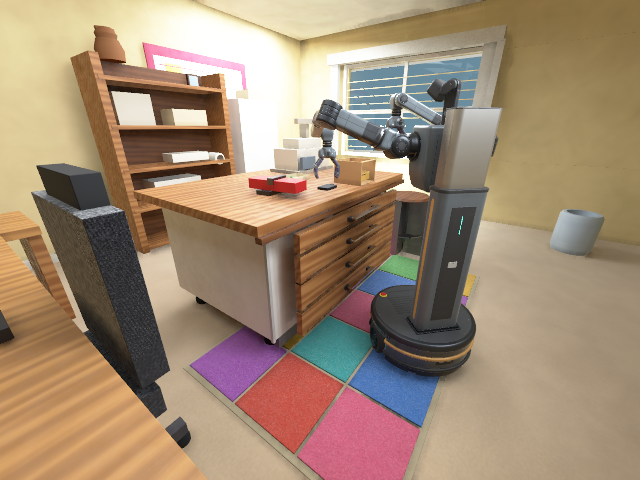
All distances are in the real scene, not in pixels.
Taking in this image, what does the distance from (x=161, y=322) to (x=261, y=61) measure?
161.95 inches

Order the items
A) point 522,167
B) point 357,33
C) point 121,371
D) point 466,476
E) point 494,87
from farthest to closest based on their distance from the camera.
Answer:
point 357,33, point 522,167, point 494,87, point 466,476, point 121,371

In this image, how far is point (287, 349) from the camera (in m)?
1.67

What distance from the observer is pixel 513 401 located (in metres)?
1.37

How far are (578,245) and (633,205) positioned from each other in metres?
0.97

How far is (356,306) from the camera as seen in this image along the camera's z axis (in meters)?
2.06

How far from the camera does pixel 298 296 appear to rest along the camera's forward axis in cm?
143.7

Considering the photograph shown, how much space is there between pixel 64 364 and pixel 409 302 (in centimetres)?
157.8

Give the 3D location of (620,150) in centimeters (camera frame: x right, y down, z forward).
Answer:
(333.3, -99.3, 301.1)

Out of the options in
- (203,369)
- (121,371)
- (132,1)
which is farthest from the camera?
(132,1)

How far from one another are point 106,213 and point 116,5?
3499 mm

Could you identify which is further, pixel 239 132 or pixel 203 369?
pixel 239 132

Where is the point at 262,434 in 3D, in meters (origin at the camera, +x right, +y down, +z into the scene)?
(-0.257, 0.868, 1.212)

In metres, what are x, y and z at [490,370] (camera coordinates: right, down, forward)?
(0.970, 0.742, 1.545)

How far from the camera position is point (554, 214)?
11.537 ft

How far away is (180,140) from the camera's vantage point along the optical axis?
3.33 metres

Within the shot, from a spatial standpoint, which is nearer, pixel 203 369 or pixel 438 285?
pixel 438 285

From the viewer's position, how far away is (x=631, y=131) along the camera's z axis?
115.07 inches

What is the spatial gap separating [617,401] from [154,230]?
4.14m

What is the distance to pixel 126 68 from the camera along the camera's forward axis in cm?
274.7

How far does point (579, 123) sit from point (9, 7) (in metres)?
5.61

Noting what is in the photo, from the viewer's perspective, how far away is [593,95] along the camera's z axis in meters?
3.00

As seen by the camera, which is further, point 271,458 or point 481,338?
point 481,338
